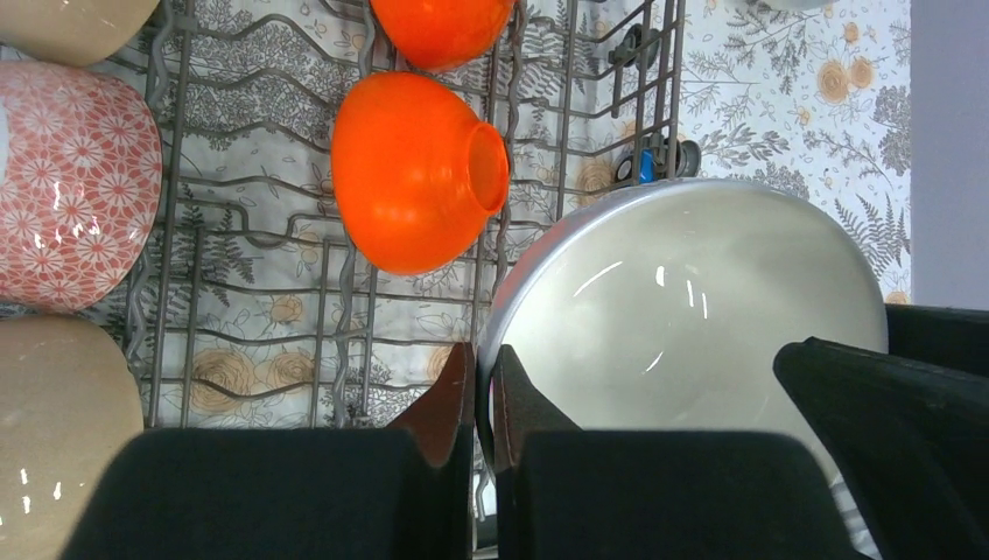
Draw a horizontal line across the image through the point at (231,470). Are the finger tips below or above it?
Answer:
Above.
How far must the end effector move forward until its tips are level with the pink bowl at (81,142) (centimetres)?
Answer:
8.8
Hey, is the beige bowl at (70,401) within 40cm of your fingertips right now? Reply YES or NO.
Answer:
YES.
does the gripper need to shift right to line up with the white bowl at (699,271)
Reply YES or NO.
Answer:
YES.
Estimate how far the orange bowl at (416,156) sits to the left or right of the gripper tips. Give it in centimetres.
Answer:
3.6 to the left
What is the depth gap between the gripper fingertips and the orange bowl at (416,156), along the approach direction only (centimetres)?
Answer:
11.9
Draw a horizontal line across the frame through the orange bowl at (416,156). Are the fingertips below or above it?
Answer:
Below.
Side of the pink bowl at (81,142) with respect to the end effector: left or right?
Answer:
left
